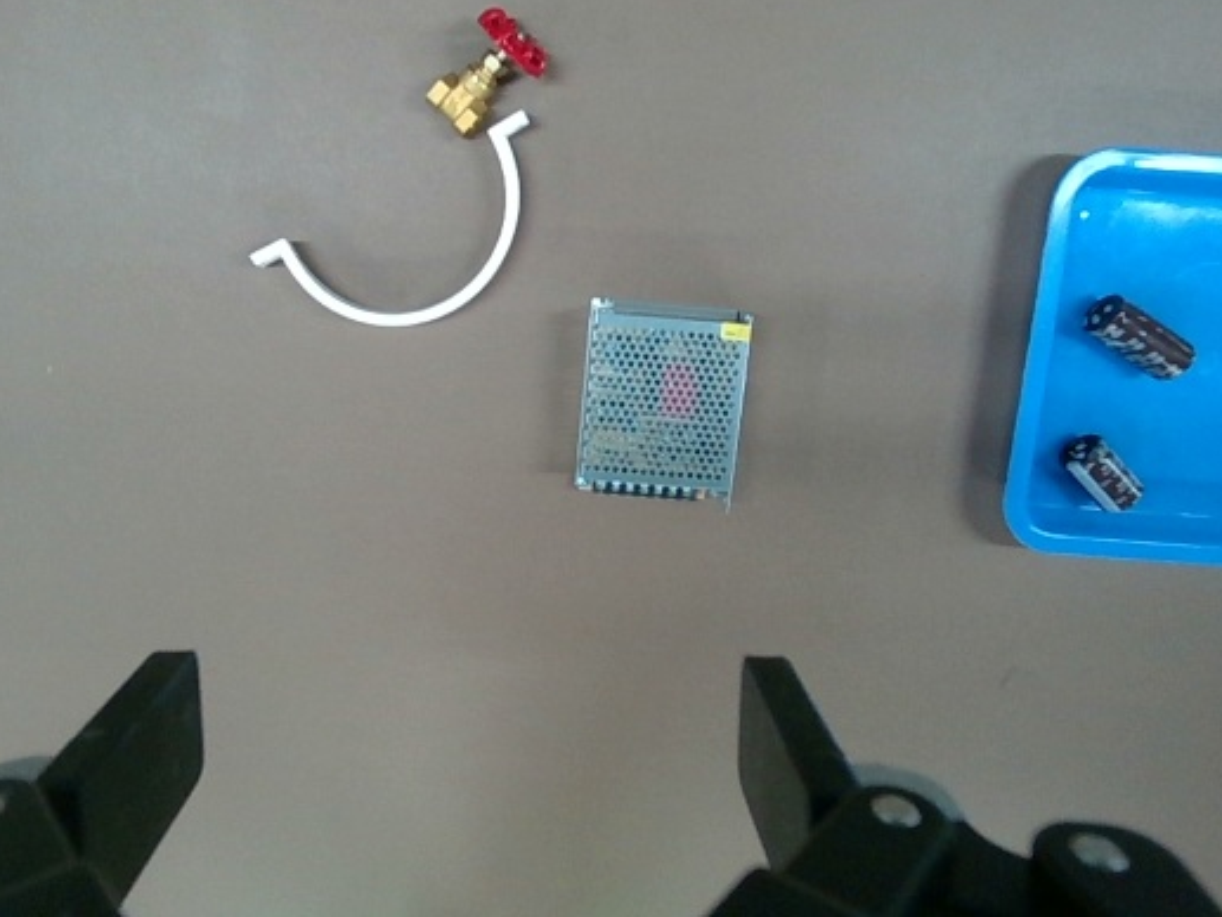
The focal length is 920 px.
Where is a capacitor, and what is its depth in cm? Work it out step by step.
Position in the image: (1147, 343)
Opposite edges: (1092, 305), (1185, 369)
Size in pixels = √((1185 − 1092)² + (369 − 305)²) = 113 px
True size ≈ 6.9 cm
Depth = focal length × true size ÷ size in pixels = 920 × 6.9 ÷ 113 = 56.2 cm
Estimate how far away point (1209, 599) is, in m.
0.639
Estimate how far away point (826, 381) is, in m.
0.617
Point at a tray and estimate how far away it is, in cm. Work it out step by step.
Position in the image: (1159, 230)
Opposite edges: (1138, 556), (1165, 155)
Size in pixels = √((1165 − 1138)² + (556 − 155)²) = 402 px
True size ≈ 25.8 cm
Depth = focal length × true size ÷ size in pixels = 920 × 25.8 ÷ 402 = 59.0 cm
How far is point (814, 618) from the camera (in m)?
0.644
